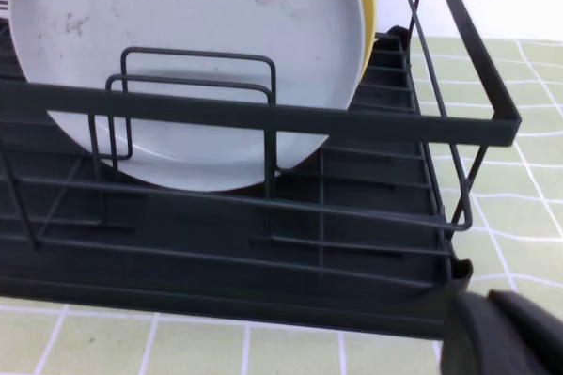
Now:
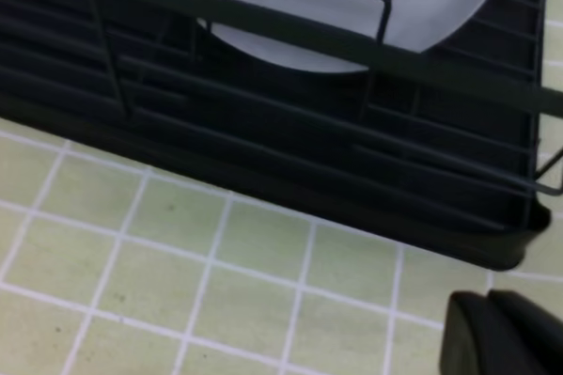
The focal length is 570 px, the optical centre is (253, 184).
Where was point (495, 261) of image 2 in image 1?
[434, 328]
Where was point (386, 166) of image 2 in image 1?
[307, 259]
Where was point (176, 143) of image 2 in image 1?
[91, 274]
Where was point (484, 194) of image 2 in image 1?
[407, 266]
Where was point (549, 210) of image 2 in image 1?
[468, 260]
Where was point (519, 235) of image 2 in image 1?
[448, 287]
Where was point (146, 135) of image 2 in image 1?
[59, 273]
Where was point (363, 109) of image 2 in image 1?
[274, 213]
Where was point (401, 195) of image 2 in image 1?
[327, 281]
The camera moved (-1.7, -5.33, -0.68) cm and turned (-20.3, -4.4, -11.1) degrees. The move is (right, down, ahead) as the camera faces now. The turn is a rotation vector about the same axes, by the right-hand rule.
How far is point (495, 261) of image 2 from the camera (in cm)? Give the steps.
Match in image 1: (434, 328)
Lens distortion: small
With the camera's turn undone = (434, 328) rotated by (20.3, 4.4, 11.1) degrees = (464, 161)
Disparity in y = 161 - 261 = -100 px
Pixels from centre = 161 - 184 = -23 px
Depth = (focal length * move down - pixels from centre * move ahead) / disparity = (570 * (-5.33) - (-23) * (-0.68)) / (-100) = (-3038.1 - 15.64) / (-100) = -3053.74 / (-100) = 30.5 cm
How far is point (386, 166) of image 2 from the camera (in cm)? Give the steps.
Match in image 1: (307, 259)
Lens distortion: small
With the camera's turn undone = (307, 259) rotated by (20.3, 4.4, 11.1) degrees = (357, 69)
Disparity in y = 69 - 166 = -97 px
Pixels from centre = 69 - 184 = -115 px
Depth = (focal length * move down - pixels from centre * move ahead) / disparity = (570 * (-5.33) - (-115) * (-0.68)) / (-97) = (-3038.1 - 78.2) / (-97) = -3116.3 / (-97) = 32.1 cm
